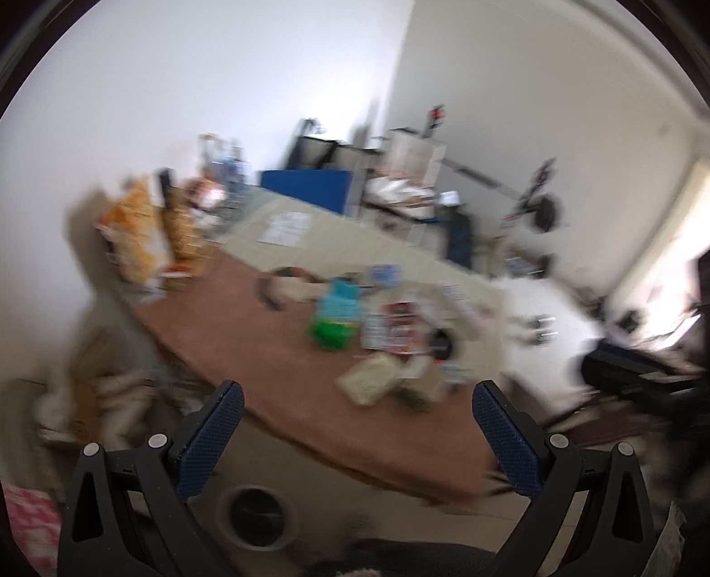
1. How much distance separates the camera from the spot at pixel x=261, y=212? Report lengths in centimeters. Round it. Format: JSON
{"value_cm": 92}
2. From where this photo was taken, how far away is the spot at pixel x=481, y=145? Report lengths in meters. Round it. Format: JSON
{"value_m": 1.94}
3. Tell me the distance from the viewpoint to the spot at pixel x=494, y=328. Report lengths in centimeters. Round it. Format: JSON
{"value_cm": 75}
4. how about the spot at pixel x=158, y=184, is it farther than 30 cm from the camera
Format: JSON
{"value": true}
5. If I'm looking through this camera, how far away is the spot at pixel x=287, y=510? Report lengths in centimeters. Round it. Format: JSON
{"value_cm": 73}
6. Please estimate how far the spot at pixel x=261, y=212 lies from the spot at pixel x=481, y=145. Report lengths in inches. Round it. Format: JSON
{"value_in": 77}
